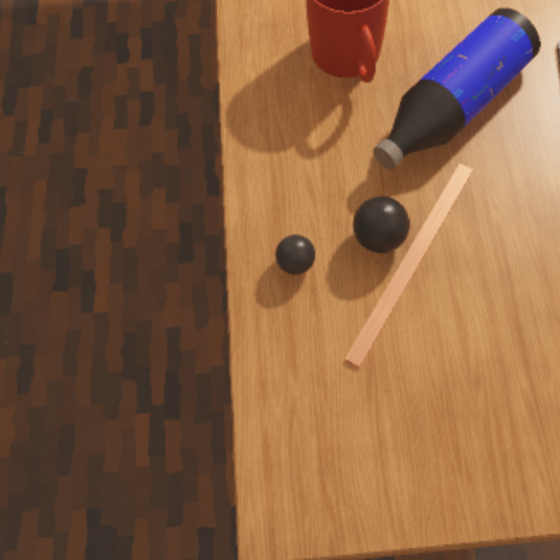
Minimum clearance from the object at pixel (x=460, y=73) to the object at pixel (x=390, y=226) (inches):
1.5
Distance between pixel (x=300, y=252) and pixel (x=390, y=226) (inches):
3.5
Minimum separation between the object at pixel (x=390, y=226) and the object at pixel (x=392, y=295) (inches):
0.5
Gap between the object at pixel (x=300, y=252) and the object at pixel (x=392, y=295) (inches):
2.9
